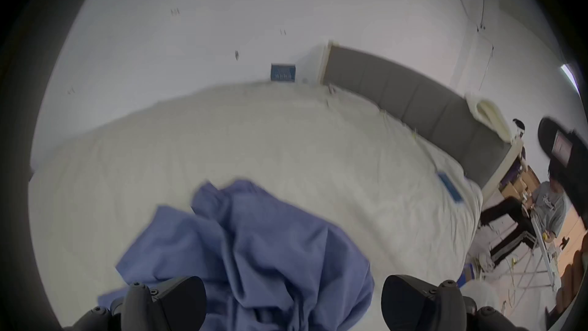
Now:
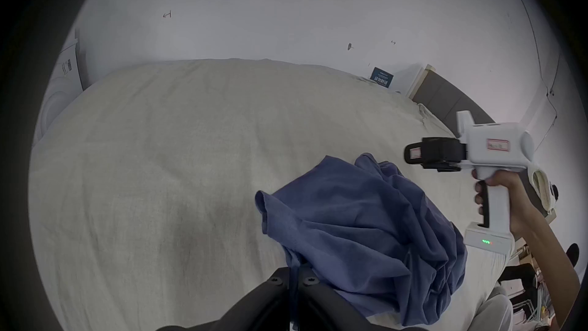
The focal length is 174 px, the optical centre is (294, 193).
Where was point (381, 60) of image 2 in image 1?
[276, 55]
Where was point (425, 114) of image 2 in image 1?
[334, 93]
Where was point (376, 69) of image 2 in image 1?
[273, 67]
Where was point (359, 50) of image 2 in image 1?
[249, 54]
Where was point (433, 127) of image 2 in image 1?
[342, 103]
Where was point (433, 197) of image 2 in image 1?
[319, 191]
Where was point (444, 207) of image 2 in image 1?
[342, 197]
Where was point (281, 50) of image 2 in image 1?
[172, 86]
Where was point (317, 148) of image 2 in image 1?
[159, 194]
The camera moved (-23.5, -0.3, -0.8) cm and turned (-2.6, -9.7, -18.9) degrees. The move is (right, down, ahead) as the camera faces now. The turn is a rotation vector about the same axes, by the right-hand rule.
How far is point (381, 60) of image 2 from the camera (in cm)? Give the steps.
In image 1: (276, 55)
Lens distortion: too large to triangulate
Estimated depth ≈ 79.3 cm
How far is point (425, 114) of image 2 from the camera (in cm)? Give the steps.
In image 1: (334, 93)
Lens distortion: too large to triangulate
Estimated depth ≈ 75.4 cm
